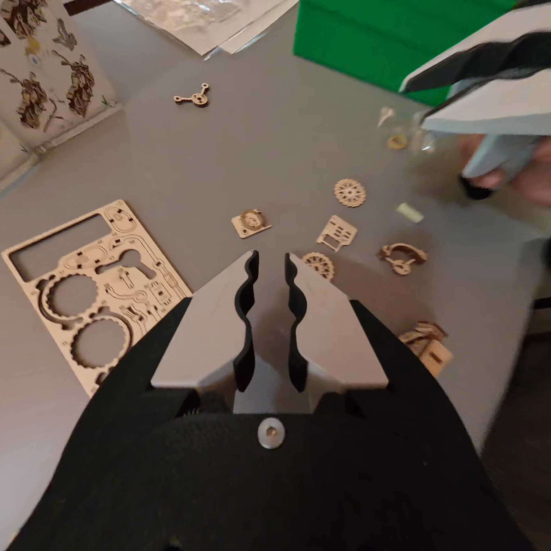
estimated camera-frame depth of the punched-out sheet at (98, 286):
6.9 inches.
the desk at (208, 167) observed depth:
8.9 inches.
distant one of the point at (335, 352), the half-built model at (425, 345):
The half-built model at (425, 345).
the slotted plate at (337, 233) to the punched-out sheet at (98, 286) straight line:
8.2 inches.
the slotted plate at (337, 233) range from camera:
8.9 inches.
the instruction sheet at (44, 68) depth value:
7.1 inches.
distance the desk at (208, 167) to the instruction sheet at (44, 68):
5.3 inches.
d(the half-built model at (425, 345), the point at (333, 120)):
10.3 inches.
